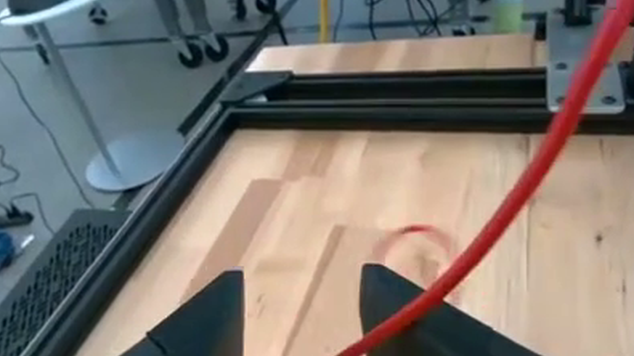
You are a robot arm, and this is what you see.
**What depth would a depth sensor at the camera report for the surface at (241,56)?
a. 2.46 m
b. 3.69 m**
a

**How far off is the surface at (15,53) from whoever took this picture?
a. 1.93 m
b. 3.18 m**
b

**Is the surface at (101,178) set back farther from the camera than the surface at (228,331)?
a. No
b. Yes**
b

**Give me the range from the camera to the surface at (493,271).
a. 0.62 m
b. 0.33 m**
b

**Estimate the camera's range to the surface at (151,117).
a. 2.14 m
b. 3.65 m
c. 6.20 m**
a

